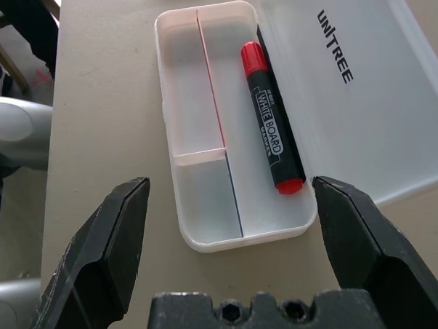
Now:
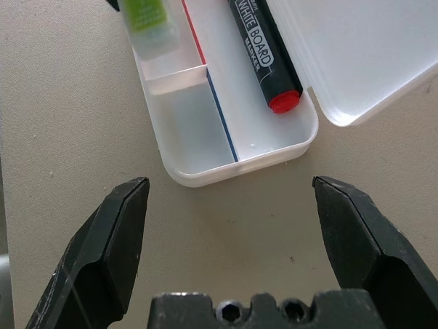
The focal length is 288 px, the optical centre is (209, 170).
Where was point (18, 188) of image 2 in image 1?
[55, 235]
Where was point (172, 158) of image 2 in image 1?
[188, 224]
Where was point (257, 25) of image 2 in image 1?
[272, 117]
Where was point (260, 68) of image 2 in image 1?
[271, 154]
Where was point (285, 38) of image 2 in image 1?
[295, 130]
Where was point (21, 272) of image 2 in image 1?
hidden
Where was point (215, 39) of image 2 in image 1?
[236, 123]
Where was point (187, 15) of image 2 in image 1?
[214, 100]
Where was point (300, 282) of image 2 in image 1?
out of view
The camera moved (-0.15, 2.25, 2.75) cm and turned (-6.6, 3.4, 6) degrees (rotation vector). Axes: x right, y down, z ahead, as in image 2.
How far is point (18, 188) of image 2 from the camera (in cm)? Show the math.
In image 1: (55, 235)
Lens distortion: small
Corrected for the turn = (55, 235) rotated by (6.6, -3.4, -6) degrees = (42, 219)
Parallax in y = 219 - 188 = 31 px
Pixels from centre = 219 - 170 = 49 px
Depth = (focal length * move down - pixels from centre * move ahead) / parallax = (288 * 2.25 - 49 * 2.75) / 31 = (648 - 134.75) / 31 = 513.25 / 31 = 16.6 cm
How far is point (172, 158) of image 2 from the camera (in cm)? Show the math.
In image 1: (188, 224)
Lens distortion: small
Corrected for the turn = (188, 224) rotated by (6.6, -3.4, -6) degrees = (175, 193)
Parallax in y = 193 - 158 = 35 px
Pixels from centre = 193 - 170 = 23 px
Depth = (focal length * move down - pixels from centre * move ahead) / parallax = (288 * 2.25 - 23 * 2.75) / 35 = (648 - 63.25) / 35 = 584.75 / 35 = 16.7 cm
